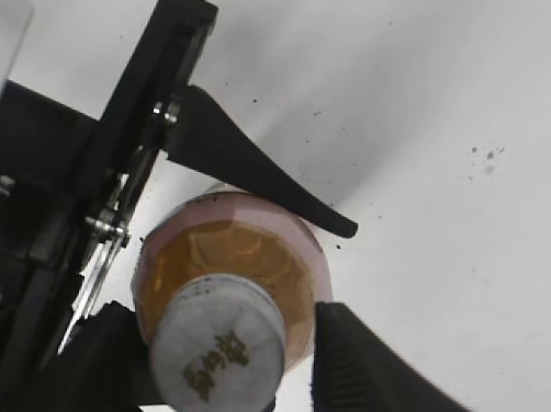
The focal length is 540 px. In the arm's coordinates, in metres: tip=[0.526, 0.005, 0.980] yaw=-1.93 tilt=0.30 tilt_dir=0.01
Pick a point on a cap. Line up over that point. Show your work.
Cap: at (217, 363)
Spot straight below the gripper: (222, 346)
Offset right in the image ≈ 0.001 m
Offset up in the image ≈ 0.001 m
Image right, in the arm's axes = (cos(yaw), sin(yaw)) = (cos(-1.93), sin(-1.93)) = (-0.352, -0.936)
Image up, in the arm's axes = (-sin(yaw), cos(yaw)) = (0.936, -0.352)
Move = offset right * image right + offset up * image up = 0.001 * (-0.352, -0.936) + 0.001 * (0.936, -0.352) = (0.001, -0.001) m
Goal = tip + move = (0.526, 0.005) + (0.001, -0.001) = (0.527, 0.004) m
Length of the move = sqrt(0.001^2 + (-0.001)^2) = 0.001 m
Lined up already (within 0.02 m)? 0.001 < 0.02, so yes
